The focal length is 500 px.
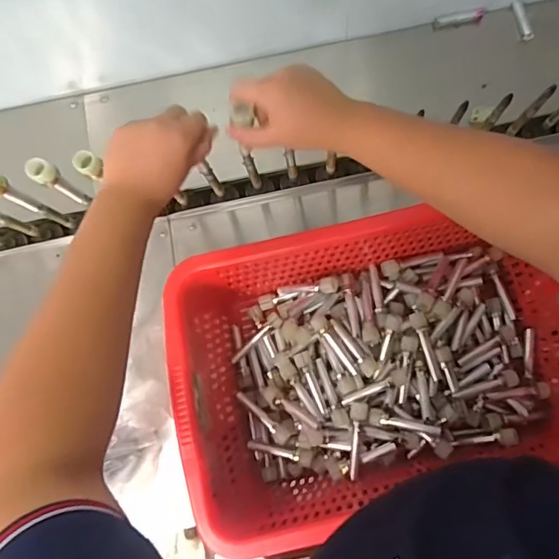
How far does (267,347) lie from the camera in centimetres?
77.8

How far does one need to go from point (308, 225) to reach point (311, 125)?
0.33 metres

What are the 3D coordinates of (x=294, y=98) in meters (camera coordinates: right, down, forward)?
(0.013, -0.165, 0.446)

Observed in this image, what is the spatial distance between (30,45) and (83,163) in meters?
0.44

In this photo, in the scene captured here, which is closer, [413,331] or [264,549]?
[264,549]

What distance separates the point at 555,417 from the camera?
26.26 inches

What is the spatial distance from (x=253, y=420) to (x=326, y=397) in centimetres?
11.8

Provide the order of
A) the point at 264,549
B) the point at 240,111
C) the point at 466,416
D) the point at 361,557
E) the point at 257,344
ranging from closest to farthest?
the point at 361,557 < the point at 240,111 < the point at 264,549 < the point at 466,416 < the point at 257,344

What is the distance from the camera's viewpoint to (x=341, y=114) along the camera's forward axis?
43.9 centimetres

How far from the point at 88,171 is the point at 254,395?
15.84 inches

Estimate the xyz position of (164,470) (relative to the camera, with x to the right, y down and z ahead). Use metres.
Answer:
(-0.161, 0.266, 0.735)

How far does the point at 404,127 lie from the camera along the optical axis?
0.42 m

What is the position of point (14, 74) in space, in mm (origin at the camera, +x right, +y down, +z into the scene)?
(-424, -327, 802)

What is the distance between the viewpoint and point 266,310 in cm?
78.6

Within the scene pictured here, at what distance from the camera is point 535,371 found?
705 millimetres

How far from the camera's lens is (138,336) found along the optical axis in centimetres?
66.5

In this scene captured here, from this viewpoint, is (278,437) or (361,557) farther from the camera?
(278,437)

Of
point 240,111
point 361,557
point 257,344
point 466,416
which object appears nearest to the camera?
point 361,557

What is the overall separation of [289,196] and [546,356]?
0.43 metres

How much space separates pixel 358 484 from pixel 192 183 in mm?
456

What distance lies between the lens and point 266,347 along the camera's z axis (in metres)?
0.78

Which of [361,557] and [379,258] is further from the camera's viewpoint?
[379,258]

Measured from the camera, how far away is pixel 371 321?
28.79 inches
